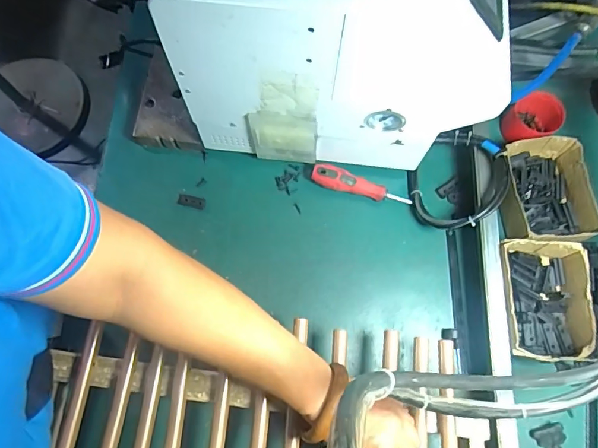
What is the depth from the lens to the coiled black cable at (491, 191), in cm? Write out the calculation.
Opposite edges: (408, 181), (509, 181)
Physical size across the line of sight ≈ 13.2 cm
Apparent size = 509 - 408 = 101 px
Focal length ≈ 430 px
Depth = focal length * physical size / apparent size = 430 * 13.2 / 101 = 56.2 cm
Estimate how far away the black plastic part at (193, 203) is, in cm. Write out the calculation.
Opposite edges: (177, 198), (205, 205)
Physical size across the line of sight ≈ 4.1 cm
Apparent size = sqrt((205 - 177)^2 + (205 - 198)^2) = 29 px
Depth = focal length * physical size / apparent size = 430 * 4.1 / 29 = 60.8 cm
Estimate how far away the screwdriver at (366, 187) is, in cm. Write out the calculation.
Opposite edges: (311, 170), (410, 205)
Physical size across the line of sight ≈ 14.2 cm
Apparent size = sqrt((410 - 311)^2 + (205 - 170)^2) = 105 px
Depth = focal length * physical size / apparent size = 430 * 14.2 / 105 = 58.2 cm
